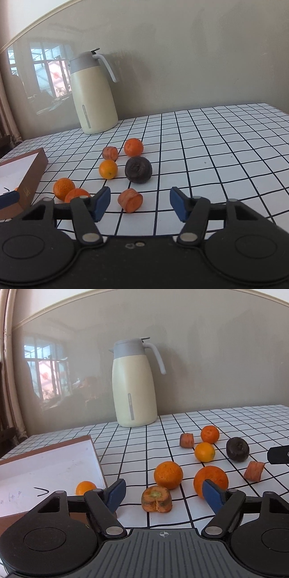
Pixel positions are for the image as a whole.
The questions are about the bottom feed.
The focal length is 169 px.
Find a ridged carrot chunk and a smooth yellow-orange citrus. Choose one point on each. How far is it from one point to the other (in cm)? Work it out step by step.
Ridged carrot chunk: at (187, 440), depth ≈ 32.7 cm
Smooth yellow-orange citrus: at (204, 452), depth ≈ 26.9 cm
Difference in the image plane ≈ 2.8 cm
Depth difference = 32.7 - 26.9 = 5.8 cm
Distance = √(difference in the image plane² + depth difference²) = √(2.8² + 5.8²) = 6.4 cm
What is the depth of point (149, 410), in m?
0.504
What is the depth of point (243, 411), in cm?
56.5
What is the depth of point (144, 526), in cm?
16.7
